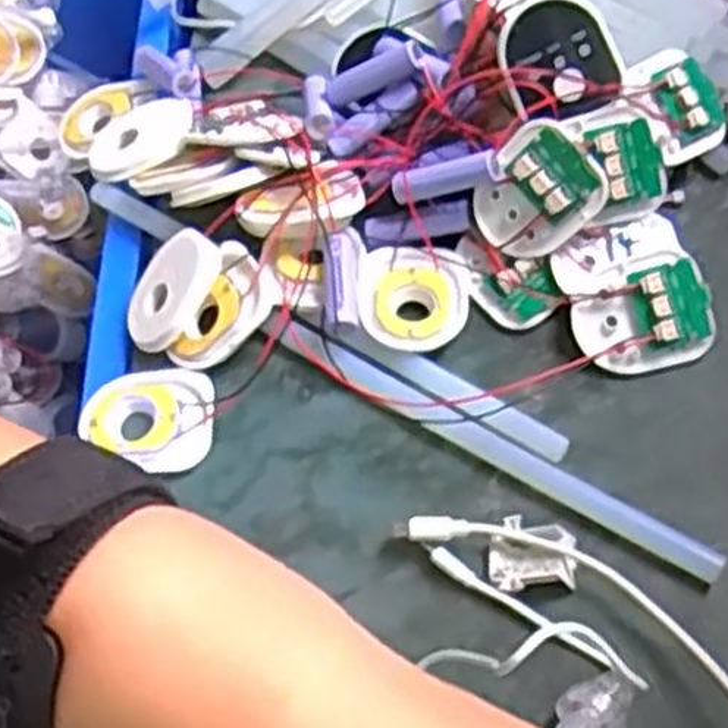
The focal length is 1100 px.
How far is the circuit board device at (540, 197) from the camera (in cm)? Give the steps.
Endpoints: (486, 241), (581, 148)
Actual span ≈ 5.9 cm
Span in the image = sqrt((581 - 486)^2 + (241 - 148)^2) = 133 px
Depth = focal length * actual span / span in the image = 1100 * 5.9 / 133 = 48.8 cm
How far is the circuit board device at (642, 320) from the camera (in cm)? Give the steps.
Endpoints: (571, 333), (712, 300)
Actual span ≈ 6.2 cm
Span in the image = sqrt((712 - 571)^2 + (333 - 300)^2) = 145 px
Depth = focal length * actual span / span in the image = 1100 * 6.2 / 145 = 47.0 cm
